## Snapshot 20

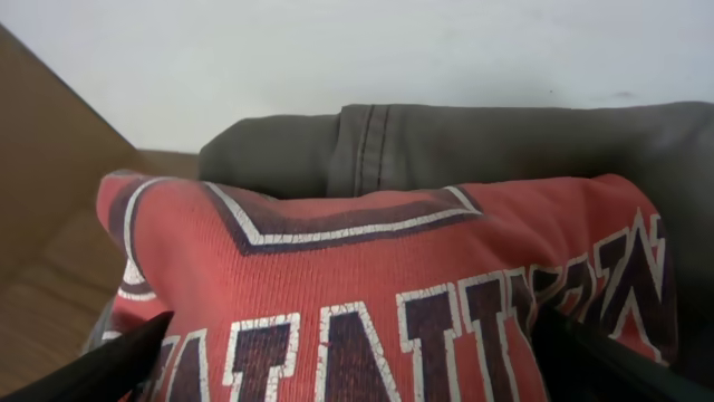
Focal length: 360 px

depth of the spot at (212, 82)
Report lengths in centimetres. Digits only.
24.5
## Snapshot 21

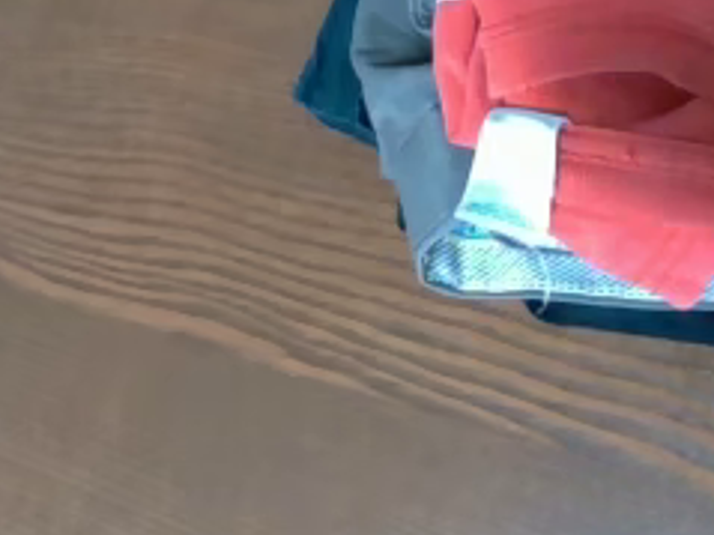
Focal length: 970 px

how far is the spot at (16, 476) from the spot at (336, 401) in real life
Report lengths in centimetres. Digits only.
17.1
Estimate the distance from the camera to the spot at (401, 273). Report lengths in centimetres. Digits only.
42.3
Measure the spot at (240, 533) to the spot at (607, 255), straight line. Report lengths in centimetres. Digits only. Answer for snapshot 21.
21.9
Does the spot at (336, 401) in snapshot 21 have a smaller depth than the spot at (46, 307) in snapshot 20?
No
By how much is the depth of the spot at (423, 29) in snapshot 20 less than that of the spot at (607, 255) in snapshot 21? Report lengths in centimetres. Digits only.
13.5
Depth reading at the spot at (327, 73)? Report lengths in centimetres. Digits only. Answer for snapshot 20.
19.9
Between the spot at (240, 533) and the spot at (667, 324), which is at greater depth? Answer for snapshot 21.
spot at (240, 533)
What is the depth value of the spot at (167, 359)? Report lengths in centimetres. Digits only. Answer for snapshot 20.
7.3
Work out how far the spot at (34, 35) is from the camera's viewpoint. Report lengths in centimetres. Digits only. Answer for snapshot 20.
27.8
